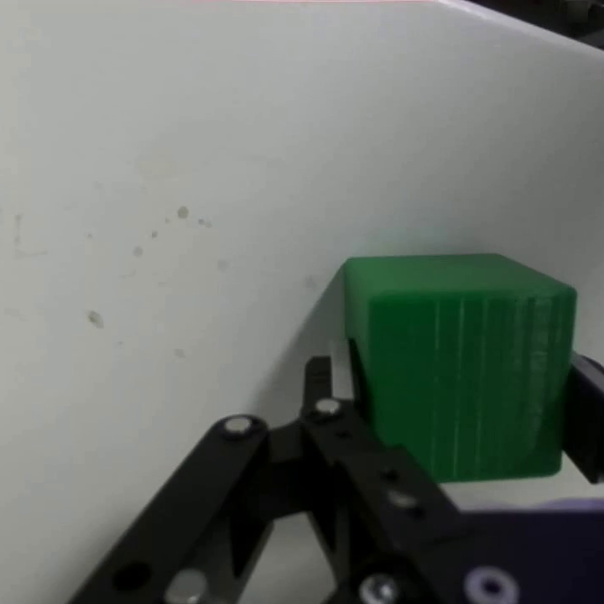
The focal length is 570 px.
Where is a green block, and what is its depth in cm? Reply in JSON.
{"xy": [460, 320], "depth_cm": 13.9}
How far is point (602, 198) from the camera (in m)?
0.186
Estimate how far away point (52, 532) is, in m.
0.186
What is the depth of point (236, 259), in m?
0.173
